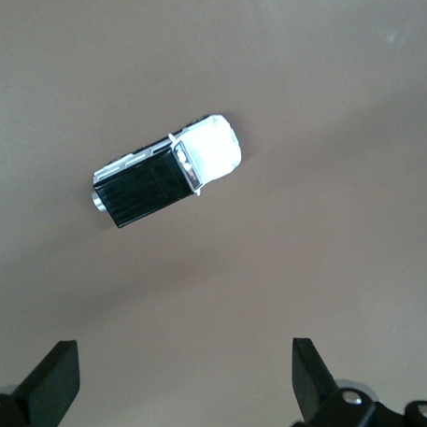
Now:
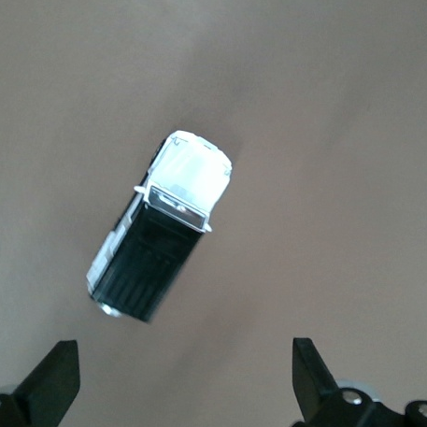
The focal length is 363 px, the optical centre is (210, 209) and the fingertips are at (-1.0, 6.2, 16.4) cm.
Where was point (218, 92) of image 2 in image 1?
[263, 108]
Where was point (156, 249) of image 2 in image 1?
[157, 183]
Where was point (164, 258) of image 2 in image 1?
[159, 192]
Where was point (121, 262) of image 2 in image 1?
[128, 176]
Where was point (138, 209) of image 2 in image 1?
[162, 150]
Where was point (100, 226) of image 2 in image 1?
[125, 145]
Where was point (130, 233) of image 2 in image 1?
[147, 161]
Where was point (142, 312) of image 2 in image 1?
[120, 219]
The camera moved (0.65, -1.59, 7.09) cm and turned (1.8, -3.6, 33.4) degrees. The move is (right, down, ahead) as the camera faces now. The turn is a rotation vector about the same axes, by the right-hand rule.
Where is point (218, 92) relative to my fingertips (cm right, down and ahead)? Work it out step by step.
Match in image 1: (263, 108)
Lens distortion: small
With the camera's turn undone = (263, 108) rotated by (-1.8, 3.6, -33.4) degrees = (223, 100)
Parallax in y = 100 − 92 = 8 px, too small to triangulate
Depth ≈ 26.0 cm
Right of the camera = (x − centre x) × depth ÷ focal length = (218 − 210) × 26.0 ÷ 363 = 0.6 cm
Down from the camera = (y − centre y) × depth ÷ focal length = (92 − 209) × 26.0 ÷ 363 = -8.4 cm
Offset = (right, down, depth) − fingertips = (0.6, -8.4, 26.0) − (-1.0, 6.2, 16.4) = (1.6, -14.6, 9.6) cm
Between the fingers? no
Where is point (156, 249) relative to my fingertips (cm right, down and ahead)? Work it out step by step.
Match in image 1: (157, 183)
Lens distortion: small
With the camera's turn undone = (157, 183) rotated by (-1.8, 3.6, -33.4) degrees = (177, 221)
Parallax in y = 221 − 249 = -28 px
Pixels from centre = 221 − 209 = 12 px
Depth = (focal length × move down − pixels from centre × move ahead) ÷ parallax = (363 × (-1.59) − 12 × 7.09) ÷ (-28) = (-577.17 − 85.08) ÷ (-28) = -662.25 ÷ (-28) = 23.7 cm
Right of the camera = (x − centre x) × depth ÷ focal length = (156 − 210) × 23.7 ÷ 363 = -3.5 cm
Down from the camera = (y − centre y) × depth ÷ focal length = (249 − 209) × 23.7 ÷ 363 = 2.6 cm
Offset = (right, down, depth) − fingertips = (-3.5, 2.6, 23.7) − (-1.0, 6.2, 16.4) = (-2.5, -3.6, 7.3) cm
Between the fingers? no
